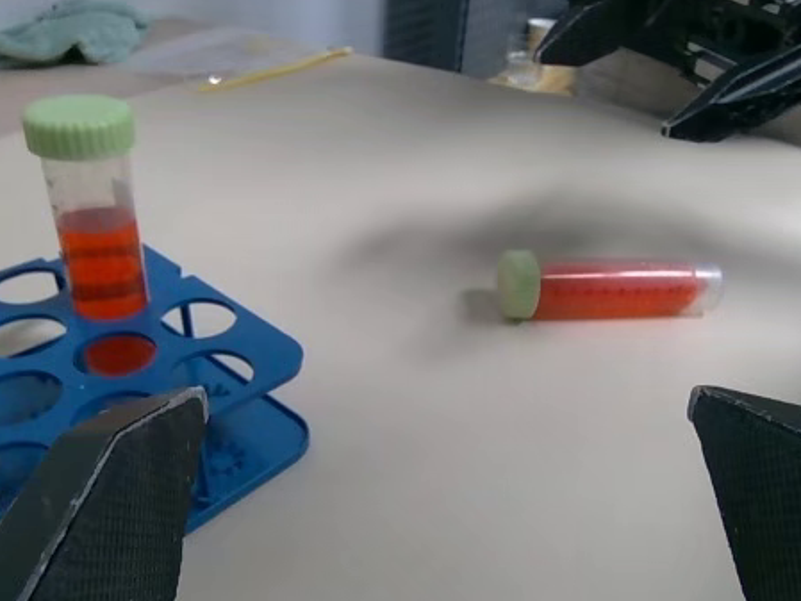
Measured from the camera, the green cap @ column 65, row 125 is 212 mm away.
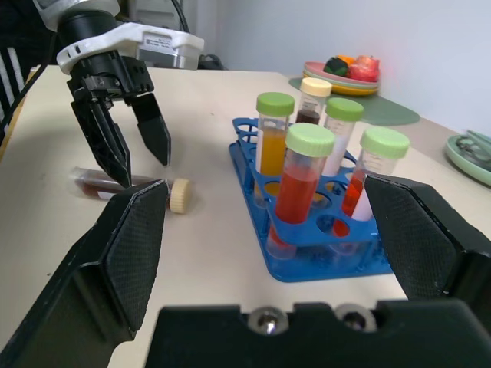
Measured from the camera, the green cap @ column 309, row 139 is 196 mm away.
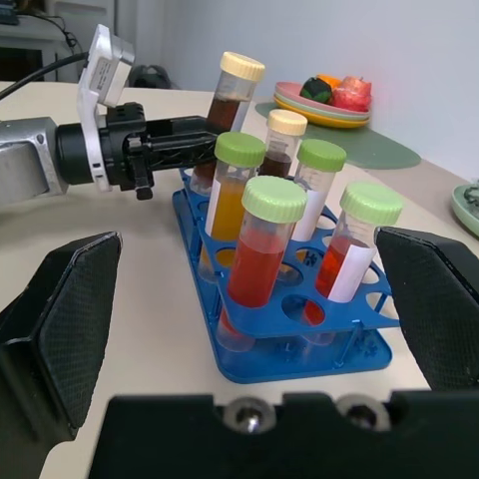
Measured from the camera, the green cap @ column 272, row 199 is 195 mm away.
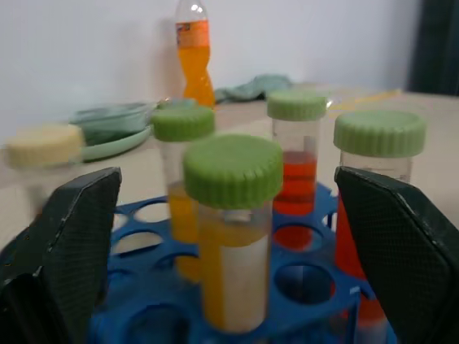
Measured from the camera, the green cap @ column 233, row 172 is 98 mm away.
